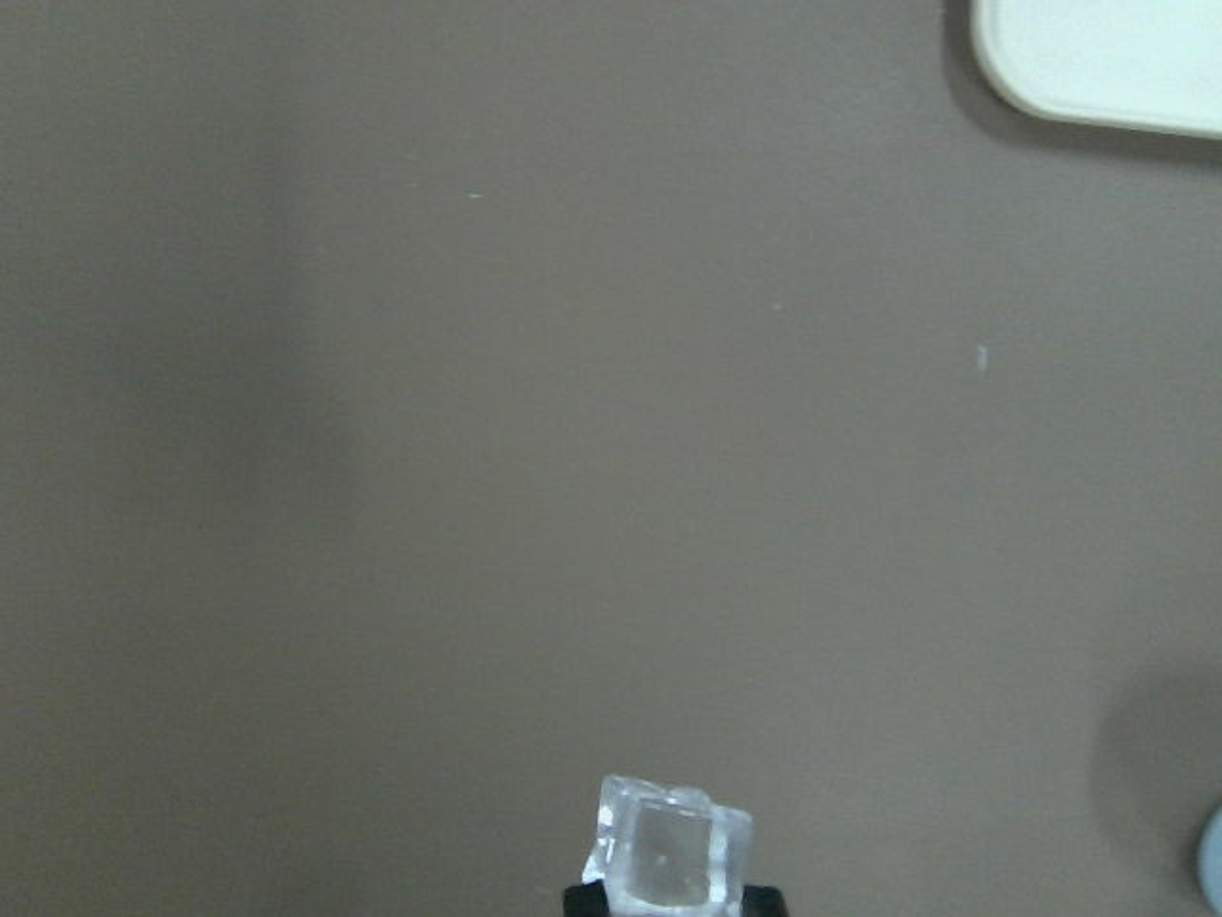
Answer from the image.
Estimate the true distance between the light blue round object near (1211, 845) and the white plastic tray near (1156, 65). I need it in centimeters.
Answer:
29.6 centimetres
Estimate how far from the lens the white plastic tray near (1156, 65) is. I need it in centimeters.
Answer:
33.8 centimetres
